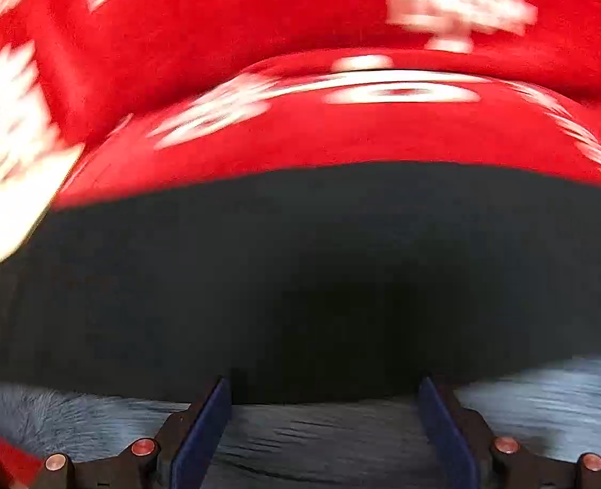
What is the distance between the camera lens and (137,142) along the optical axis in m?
0.380

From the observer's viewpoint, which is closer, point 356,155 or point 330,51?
point 356,155

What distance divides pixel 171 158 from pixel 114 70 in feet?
0.911

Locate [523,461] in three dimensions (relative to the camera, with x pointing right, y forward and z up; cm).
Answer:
(5.3, 5.2, -5.0)

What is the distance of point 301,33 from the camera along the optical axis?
0.367m

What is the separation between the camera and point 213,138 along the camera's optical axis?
0.296m

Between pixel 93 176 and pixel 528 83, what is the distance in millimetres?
543

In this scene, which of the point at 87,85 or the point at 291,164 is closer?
the point at 291,164

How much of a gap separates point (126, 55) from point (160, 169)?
0.905 ft

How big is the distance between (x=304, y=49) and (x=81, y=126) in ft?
1.342

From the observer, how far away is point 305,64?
375 mm

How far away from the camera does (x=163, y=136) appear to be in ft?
1.168

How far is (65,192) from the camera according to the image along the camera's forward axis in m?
0.374

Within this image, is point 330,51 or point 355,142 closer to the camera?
point 355,142

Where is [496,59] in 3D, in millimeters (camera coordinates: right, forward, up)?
(230, 306, 241)

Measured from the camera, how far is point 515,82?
0.296 meters

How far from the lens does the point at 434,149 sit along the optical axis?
0.208 m
